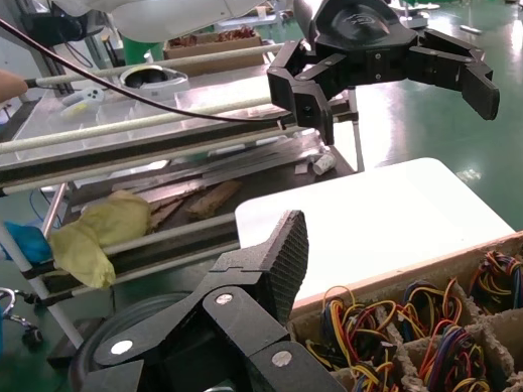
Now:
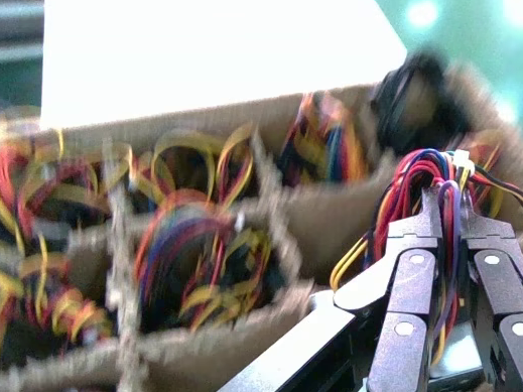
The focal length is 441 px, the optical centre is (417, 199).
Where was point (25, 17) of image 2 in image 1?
[199, 229]
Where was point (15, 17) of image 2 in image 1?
[193, 230]
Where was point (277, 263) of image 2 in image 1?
[495, 362]
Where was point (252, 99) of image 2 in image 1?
[451, 258]
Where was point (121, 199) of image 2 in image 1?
[393, 329]
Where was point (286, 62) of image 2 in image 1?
[411, 232]
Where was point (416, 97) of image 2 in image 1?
out of view
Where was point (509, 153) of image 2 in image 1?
out of view
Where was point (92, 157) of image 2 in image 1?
[369, 307]
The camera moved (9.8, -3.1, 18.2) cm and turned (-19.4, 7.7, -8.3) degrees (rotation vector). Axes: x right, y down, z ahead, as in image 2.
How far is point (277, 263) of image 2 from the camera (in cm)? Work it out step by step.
Same point in image 1: (495, 362)
Lens distortion: small
Corrected for the turn = (495, 362) rotated by (19.4, -7.7, 8.3) degrees = (420, 210)
Parallax in x = 420 - 277 = 143 px
Pixels from centre = 420 - 417 = 3 px
Depth = (focal length * move right - pixels from centre * move ahead) / parallax = (441 * 9.8 - 3 * 18.2) / 143 = (4321.8 - 54.6) / 143 = 4267.2 / 143 = 29.8 cm
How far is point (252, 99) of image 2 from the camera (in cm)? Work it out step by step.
Same point in image 1: (451, 258)
Lens distortion: small
Corrected for the turn = (451, 258) rotated by (19.4, -7.7, 8.3) degrees = (393, 107)
Parallax in x = 393 - 252 = 141 px
Pixels from centre = 393 - 417 = -24 px
Depth = (focal length * move right - pixels from centre * move ahead) / parallax = (441 * 9.8 - (-24) * 18.2) / 141 = (4321.8 - (-436.8)) / 141 = 4758.6 / 141 = 33.7 cm
